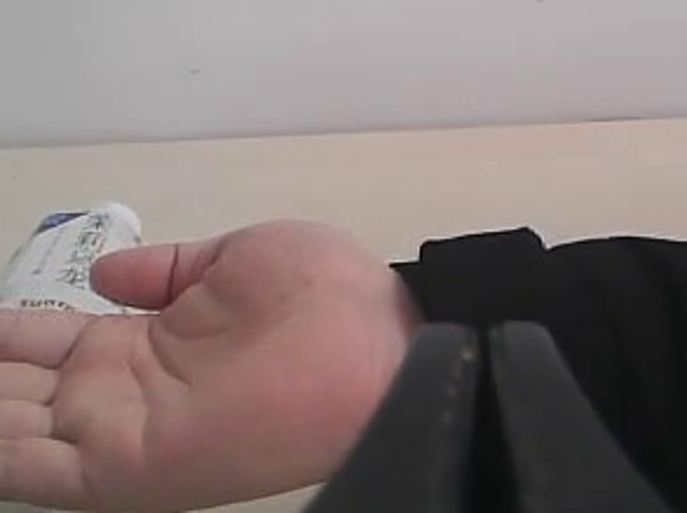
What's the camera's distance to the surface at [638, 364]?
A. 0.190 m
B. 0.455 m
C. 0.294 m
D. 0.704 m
C. 0.294 m
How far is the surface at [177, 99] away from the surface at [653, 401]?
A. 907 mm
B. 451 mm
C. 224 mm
B. 451 mm
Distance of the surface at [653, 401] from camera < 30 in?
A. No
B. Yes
B. Yes
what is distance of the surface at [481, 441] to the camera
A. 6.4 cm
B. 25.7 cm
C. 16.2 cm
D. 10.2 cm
D. 10.2 cm
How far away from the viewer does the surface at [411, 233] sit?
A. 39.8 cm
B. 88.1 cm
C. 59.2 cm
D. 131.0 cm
C. 59.2 cm
